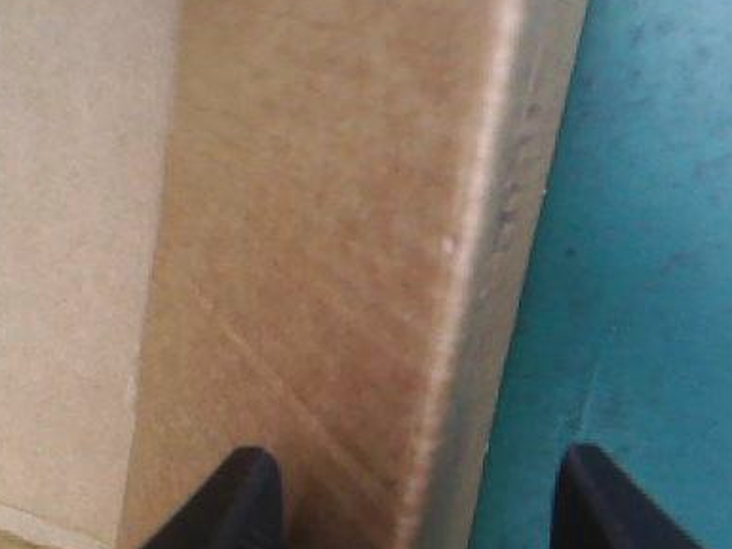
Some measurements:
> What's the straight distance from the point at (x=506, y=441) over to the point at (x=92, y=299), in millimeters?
109 mm
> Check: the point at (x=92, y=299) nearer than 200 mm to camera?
no
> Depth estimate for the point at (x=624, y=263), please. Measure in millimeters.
203 mm
